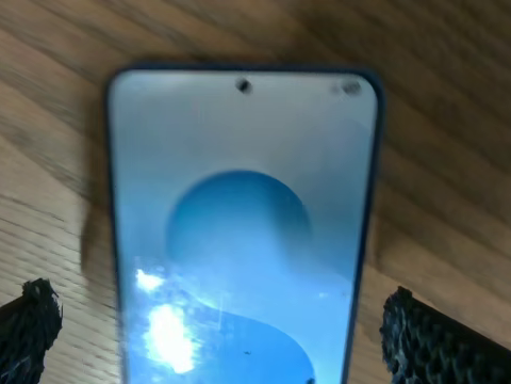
Pointing the fingers straight at the phone located at (244, 143) calls for a shift of 0.8 cm right and 4.2 cm up.
In this image, the depth of the phone located at (244, 143) is roughly 9.7 cm.
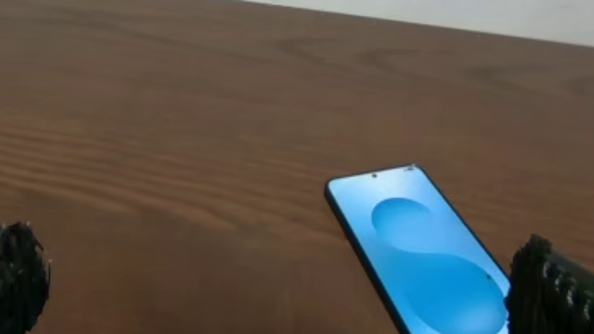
In this image, the depth of the phone located at (437, 274) is roughly 29.7 cm.
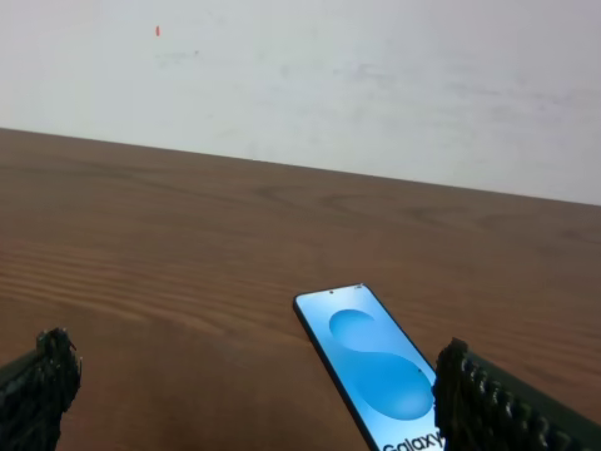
In this image, the depth of the phone located at (380, 368) is roughly 29.8 cm.
